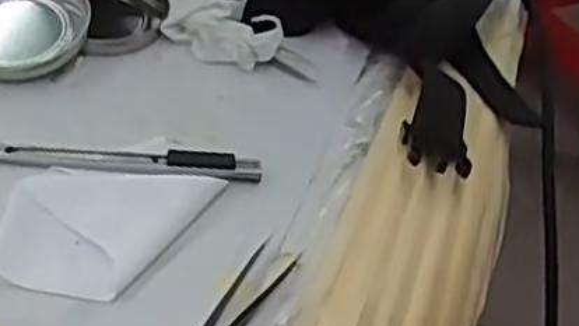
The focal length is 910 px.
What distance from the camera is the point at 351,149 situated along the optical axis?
0.457 meters

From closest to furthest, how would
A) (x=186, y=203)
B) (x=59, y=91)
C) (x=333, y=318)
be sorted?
(x=333, y=318) → (x=186, y=203) → (x=59, y=91)

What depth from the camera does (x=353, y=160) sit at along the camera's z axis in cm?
45.1

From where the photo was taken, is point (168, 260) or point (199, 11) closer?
point (168, 260)

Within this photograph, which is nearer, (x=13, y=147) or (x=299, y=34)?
(x=13, y=147)

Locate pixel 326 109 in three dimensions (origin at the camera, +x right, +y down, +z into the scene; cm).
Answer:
(1.8, -2.7, 48.2)

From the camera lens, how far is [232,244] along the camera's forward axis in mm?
390

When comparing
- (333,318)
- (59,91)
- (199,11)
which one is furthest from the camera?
(199,11)

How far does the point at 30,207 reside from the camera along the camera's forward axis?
381 mm

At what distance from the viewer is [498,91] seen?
51.6cm

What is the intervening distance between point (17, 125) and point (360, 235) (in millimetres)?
168

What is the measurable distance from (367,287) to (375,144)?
95mm

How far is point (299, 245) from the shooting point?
398mm

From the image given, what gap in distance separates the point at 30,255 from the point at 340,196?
0.148 m

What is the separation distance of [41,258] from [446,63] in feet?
0.819

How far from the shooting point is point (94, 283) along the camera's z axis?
0.359 meters

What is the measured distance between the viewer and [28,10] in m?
0.489

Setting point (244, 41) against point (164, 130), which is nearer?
point (164, 130)

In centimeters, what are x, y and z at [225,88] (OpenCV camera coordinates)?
(-3.4, -3.9, 47.9)

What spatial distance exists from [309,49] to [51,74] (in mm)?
147

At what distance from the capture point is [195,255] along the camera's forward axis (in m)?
0.381

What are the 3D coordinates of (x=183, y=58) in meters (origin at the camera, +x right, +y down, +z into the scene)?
(-0.058, -0.057, 0.495)

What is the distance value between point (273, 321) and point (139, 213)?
7.8 cm
